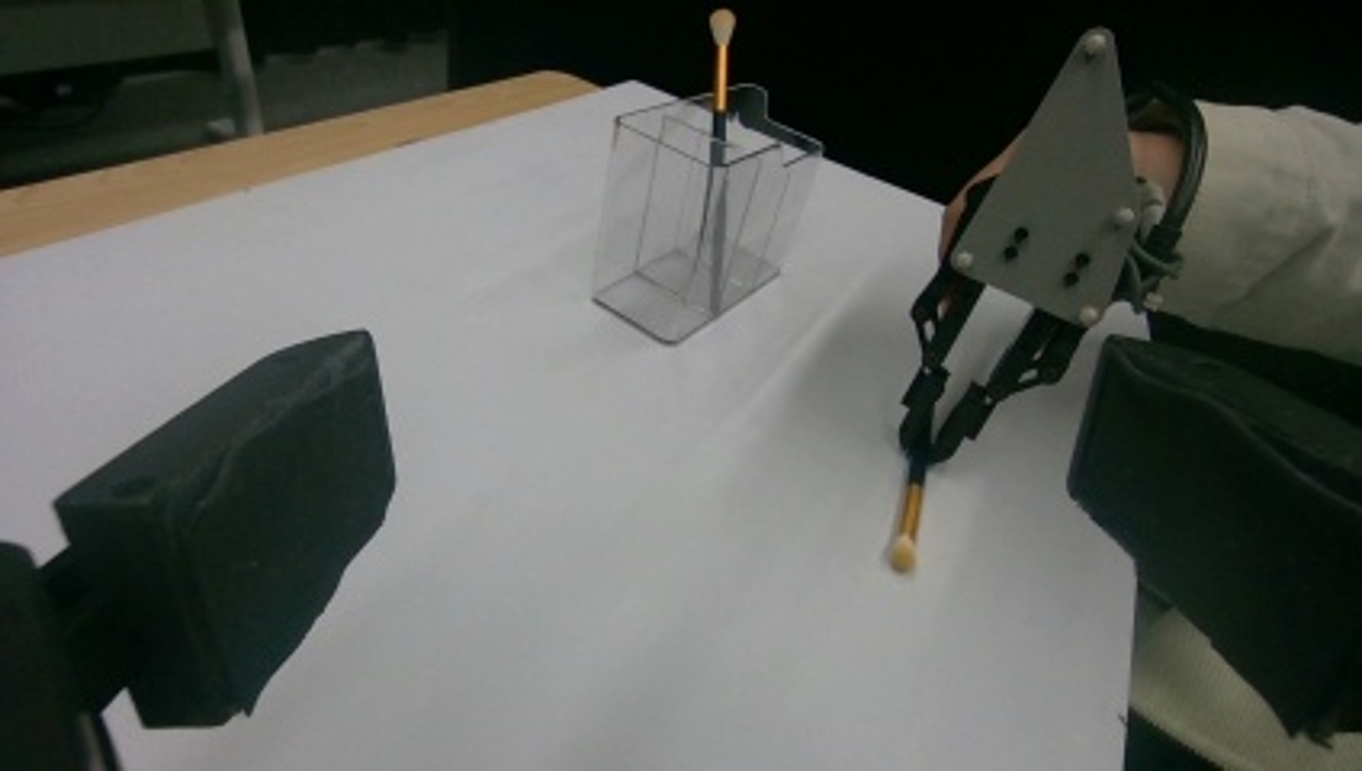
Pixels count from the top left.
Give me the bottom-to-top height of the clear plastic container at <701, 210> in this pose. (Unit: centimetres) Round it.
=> 10
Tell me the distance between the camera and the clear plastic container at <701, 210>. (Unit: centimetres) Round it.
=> 32
